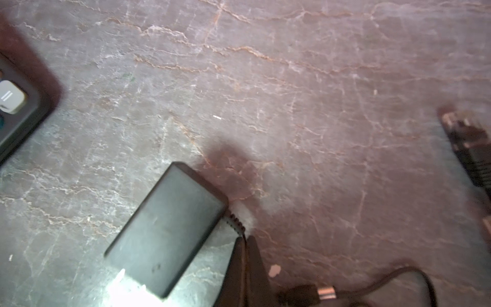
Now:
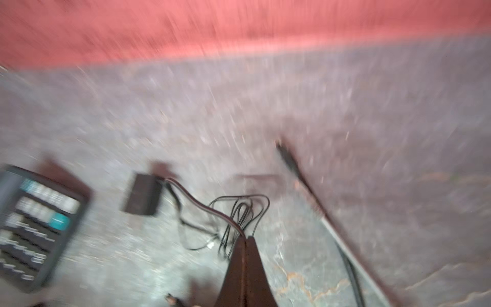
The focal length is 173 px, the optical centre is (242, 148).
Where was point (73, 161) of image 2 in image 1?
[35, 24]
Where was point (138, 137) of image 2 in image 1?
[164, 20]
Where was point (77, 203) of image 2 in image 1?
[22, 96]
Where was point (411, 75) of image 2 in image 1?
out of view
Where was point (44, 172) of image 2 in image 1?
out of view
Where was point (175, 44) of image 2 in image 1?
out of view
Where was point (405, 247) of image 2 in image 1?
out of view
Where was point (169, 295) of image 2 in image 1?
out of view
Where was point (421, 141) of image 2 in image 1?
out of view
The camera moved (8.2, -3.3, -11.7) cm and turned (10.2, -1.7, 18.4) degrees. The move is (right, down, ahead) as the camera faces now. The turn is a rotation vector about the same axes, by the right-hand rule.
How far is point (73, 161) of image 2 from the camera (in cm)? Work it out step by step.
Same point in image 1: (35, 24)
Lens distortion: small, but non-square pixels can throw off triangulation
Estimated depth ≈ 29.2 cm
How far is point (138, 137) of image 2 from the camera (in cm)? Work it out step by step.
Same point in image 1: (164, 20)
Lens distortion: small, but non-square pixels can throw off triangulation
Estimated depth ≈ 28.2 cm
